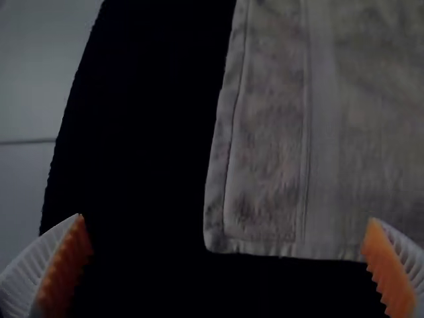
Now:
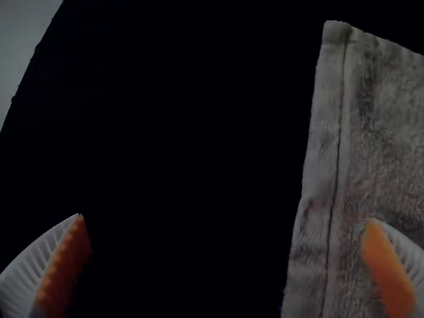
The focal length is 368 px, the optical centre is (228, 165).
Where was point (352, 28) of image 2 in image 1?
out of view
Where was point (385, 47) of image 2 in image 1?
out of view
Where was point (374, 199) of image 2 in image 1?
[263, 32]
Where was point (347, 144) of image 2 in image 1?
[251, 16]
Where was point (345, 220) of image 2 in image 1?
[250, 39]
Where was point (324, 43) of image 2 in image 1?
out of view
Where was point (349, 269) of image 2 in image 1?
[254, 54]
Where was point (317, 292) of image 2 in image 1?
[240, 62]
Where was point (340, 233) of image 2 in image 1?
[249, 43]
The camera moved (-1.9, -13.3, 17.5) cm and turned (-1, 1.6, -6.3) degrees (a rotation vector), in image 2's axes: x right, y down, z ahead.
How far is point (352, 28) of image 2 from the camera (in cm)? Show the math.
Match in image 1: out of view, so can't triangulate
Depth by eye ≈ 16.1 cm
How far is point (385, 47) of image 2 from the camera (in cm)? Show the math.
Match in image 1: out of view, so can't triangulate
Depth by eye ≈ 15.7 cm
